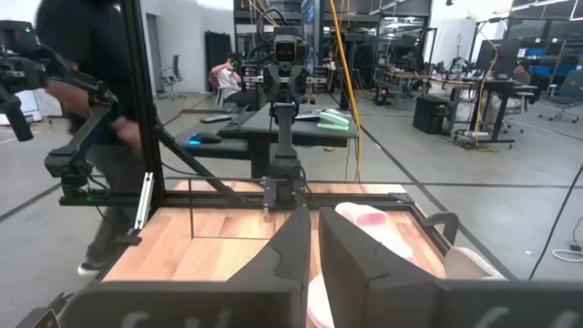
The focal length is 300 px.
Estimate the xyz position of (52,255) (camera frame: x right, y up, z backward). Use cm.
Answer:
(-156.2, -58.7, -193.7)

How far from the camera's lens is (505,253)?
204.5cm

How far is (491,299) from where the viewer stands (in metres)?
0.036

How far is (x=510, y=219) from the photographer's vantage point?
8.061ft

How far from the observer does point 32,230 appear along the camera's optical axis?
2185 millimetres

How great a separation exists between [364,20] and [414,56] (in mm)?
1158

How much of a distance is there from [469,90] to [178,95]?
523.6cm

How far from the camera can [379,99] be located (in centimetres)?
627.9

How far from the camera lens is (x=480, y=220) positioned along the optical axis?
8.001 ft

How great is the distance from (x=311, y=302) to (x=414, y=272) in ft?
1.426

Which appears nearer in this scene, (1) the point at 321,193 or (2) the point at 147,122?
(2) the point at 147,122

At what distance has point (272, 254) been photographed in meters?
0.069

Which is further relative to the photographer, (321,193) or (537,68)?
(537,68)

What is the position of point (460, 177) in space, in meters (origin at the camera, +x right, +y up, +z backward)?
(1.876, -0.115, -3.221)

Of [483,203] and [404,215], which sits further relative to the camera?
[483,203]

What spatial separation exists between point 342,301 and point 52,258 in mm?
2479

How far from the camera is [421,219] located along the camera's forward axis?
2.617 ft
